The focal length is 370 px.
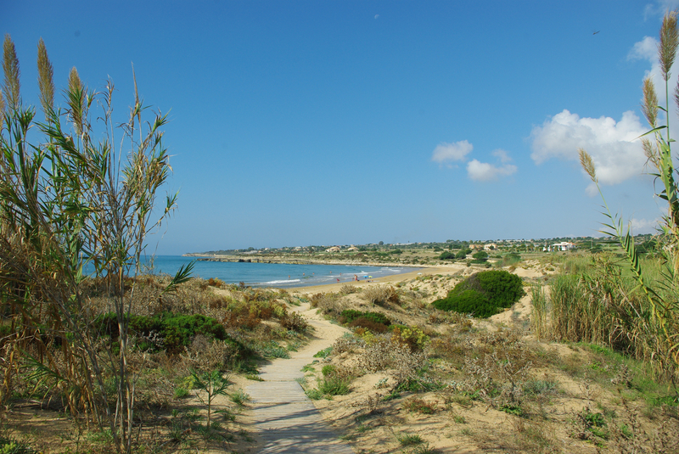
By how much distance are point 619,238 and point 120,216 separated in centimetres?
615

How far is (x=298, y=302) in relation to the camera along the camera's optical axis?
2475cm

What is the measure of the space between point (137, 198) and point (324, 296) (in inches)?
725

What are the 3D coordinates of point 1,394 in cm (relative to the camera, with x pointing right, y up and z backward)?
(-382, -189, -423)

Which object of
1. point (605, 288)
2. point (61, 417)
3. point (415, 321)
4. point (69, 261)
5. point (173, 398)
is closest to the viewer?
point (69, 261)

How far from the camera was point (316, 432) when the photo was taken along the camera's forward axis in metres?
5.36

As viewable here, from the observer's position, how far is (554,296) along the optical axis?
1062 centimetres

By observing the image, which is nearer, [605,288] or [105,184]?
[105,184]

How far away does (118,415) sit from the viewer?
4195 millimetres

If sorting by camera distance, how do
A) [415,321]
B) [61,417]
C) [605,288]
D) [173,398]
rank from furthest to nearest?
[415,321] → [605,288] → [173,398] → [61,417]

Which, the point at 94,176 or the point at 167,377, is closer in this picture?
the point at 94,176

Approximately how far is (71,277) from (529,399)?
21.0 feet

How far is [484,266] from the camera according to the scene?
153 ft

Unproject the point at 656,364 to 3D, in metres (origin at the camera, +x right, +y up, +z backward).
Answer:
(4.95, -2.15, -5.85)

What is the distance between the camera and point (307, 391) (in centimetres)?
746

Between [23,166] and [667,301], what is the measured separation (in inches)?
285

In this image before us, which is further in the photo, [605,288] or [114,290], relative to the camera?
[605,288]

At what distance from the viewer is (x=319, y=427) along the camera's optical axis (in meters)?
5.58

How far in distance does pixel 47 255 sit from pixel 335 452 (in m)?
3.87

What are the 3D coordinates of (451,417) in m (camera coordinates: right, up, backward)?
(1.58, -2.69, -5.31)

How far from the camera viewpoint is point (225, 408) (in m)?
5.99

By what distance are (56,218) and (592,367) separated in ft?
31.1

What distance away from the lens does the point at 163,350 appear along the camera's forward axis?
8539 mm
